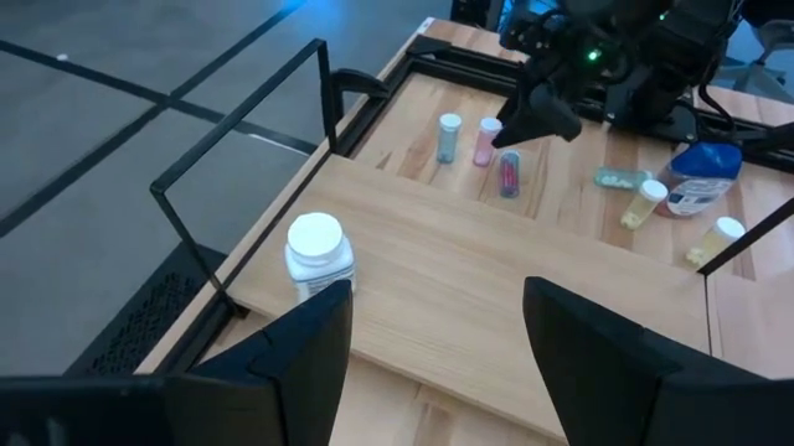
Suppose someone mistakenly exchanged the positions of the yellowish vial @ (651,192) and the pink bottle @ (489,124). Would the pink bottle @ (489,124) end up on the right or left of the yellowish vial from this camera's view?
right
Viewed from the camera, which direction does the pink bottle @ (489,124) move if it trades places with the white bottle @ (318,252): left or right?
left
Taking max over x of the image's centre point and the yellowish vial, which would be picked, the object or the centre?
the object
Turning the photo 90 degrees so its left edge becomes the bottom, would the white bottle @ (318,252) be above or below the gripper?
below
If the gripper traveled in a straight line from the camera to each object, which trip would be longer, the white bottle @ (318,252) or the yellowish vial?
the yellowish vial
